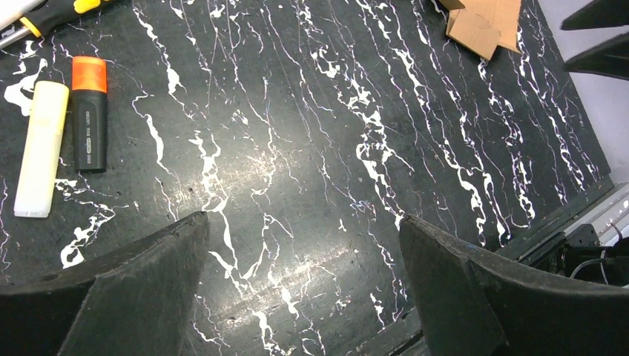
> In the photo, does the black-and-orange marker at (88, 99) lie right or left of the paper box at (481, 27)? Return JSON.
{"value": "left"}
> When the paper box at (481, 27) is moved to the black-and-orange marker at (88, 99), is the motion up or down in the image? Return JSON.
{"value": "down"}
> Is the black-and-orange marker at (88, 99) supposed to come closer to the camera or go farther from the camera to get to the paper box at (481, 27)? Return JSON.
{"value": "farther"}
